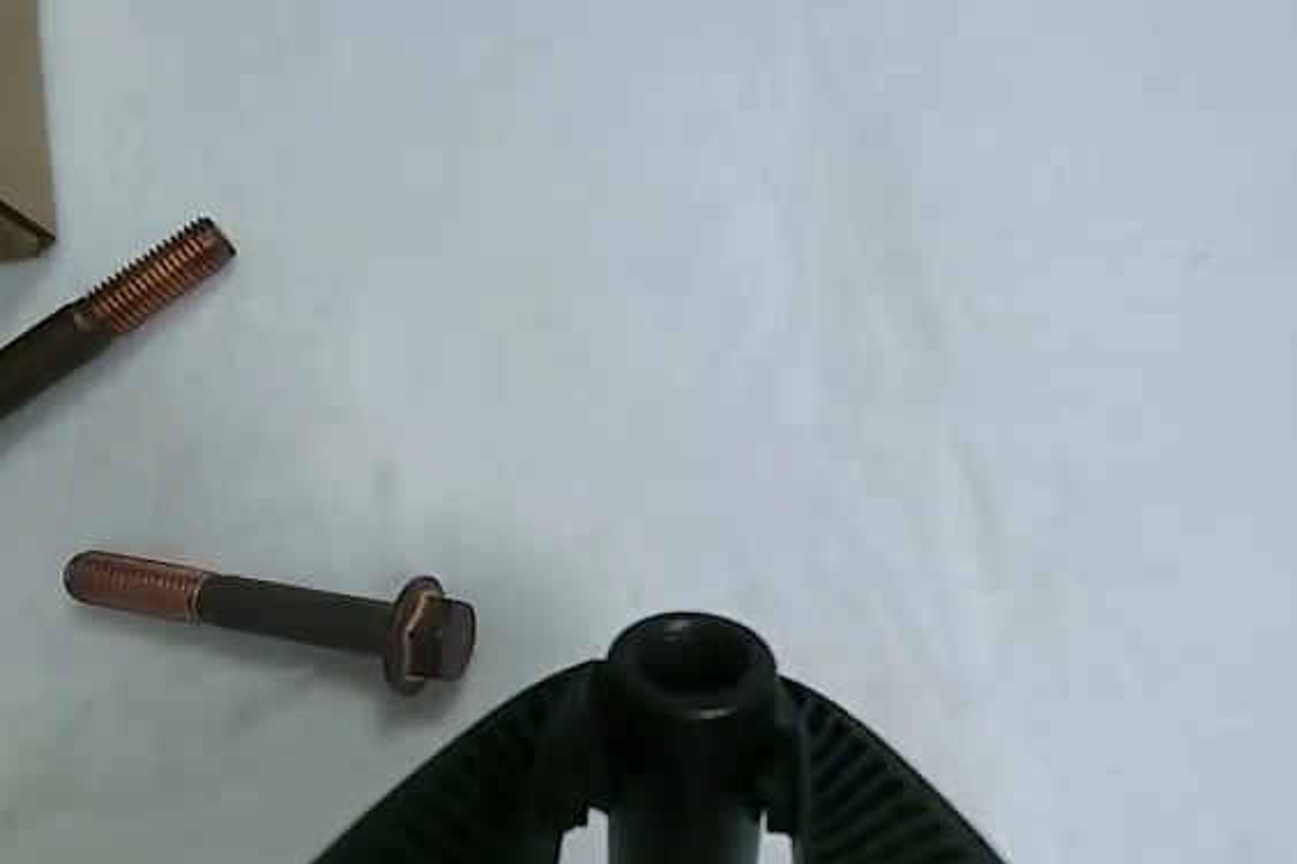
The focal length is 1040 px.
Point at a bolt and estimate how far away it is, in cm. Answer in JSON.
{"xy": [420, 632], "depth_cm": 17.0}
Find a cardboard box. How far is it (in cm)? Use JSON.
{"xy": [5, 144], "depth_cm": 18.9}
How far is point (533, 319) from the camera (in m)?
0.19
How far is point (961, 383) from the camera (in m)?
0.19
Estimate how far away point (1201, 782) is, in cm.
17.6
